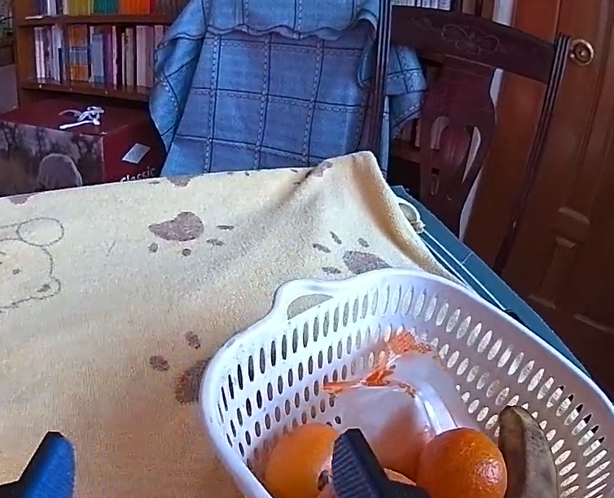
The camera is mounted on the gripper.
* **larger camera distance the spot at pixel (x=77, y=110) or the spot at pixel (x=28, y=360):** the spot at pixel (x=77, y=110)
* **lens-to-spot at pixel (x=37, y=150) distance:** 131.2 centimeters
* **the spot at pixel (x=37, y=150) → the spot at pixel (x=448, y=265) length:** 129.9 centimeters
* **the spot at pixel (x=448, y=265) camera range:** 44.2 centimeters
